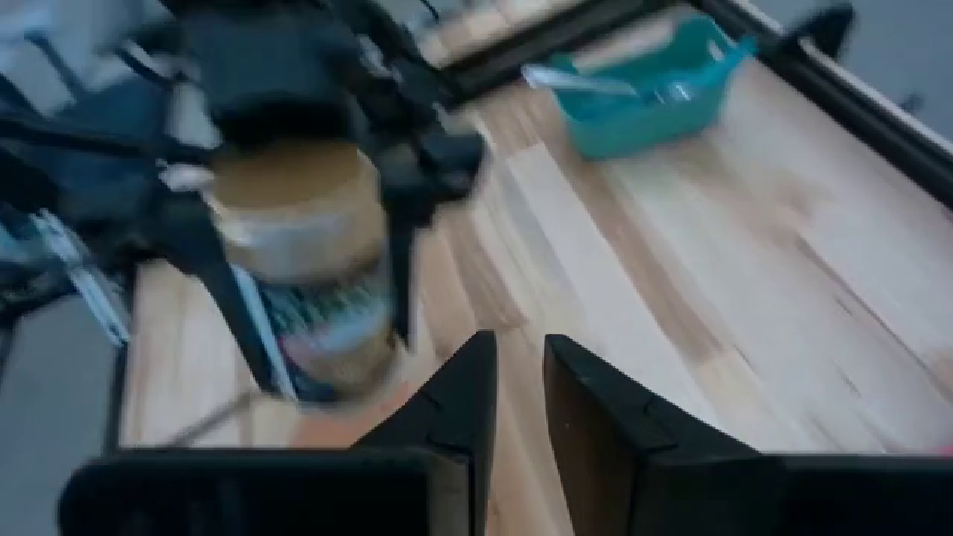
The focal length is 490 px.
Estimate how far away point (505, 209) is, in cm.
47.2
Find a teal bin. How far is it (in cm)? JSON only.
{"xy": [617, 125], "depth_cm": 42.6}
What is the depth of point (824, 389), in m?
0.318
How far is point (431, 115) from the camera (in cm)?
54.8
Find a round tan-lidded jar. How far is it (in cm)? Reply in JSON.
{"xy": [292, 192], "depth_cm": 17.2}
